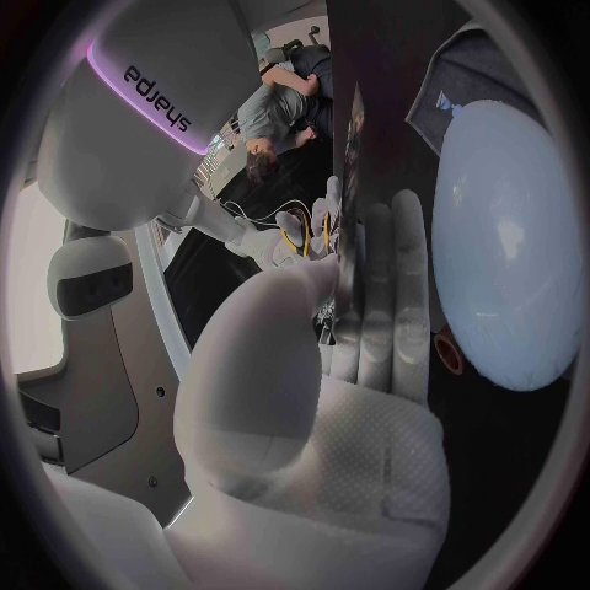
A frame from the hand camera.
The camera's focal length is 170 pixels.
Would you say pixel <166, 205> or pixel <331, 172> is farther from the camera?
pixel <331, 172>
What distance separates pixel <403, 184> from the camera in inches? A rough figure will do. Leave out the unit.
11
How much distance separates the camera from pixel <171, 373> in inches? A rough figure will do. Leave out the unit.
49
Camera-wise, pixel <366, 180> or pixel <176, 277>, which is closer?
pixel <366, 180>
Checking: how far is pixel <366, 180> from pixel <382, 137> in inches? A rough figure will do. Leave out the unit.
6
